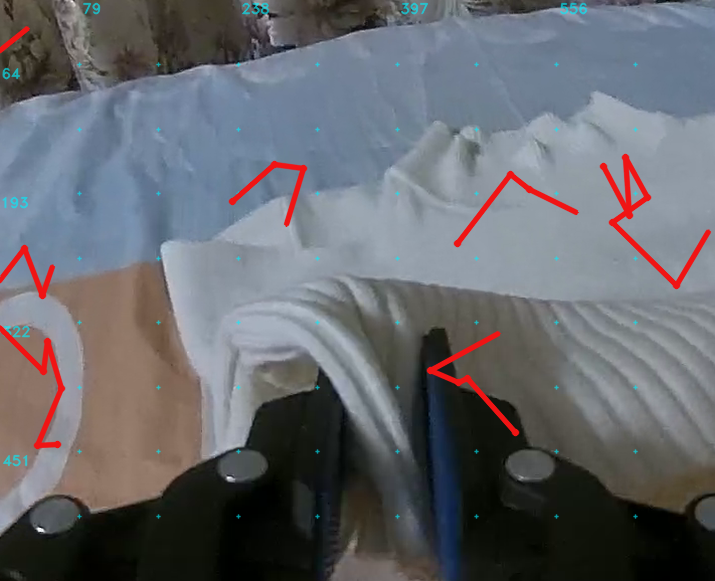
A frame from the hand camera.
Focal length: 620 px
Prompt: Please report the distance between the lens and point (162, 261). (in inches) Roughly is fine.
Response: 14

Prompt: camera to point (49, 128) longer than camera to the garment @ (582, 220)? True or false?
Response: True

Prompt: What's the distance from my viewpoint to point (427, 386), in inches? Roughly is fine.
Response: 4

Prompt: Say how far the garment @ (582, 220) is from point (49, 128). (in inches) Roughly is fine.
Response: 16

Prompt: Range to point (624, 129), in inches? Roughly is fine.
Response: 15

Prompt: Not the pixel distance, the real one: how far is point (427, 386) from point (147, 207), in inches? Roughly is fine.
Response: 13

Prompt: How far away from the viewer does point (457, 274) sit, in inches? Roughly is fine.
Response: 12

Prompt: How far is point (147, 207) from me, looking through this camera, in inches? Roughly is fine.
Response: 15

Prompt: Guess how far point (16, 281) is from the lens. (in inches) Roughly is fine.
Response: 14

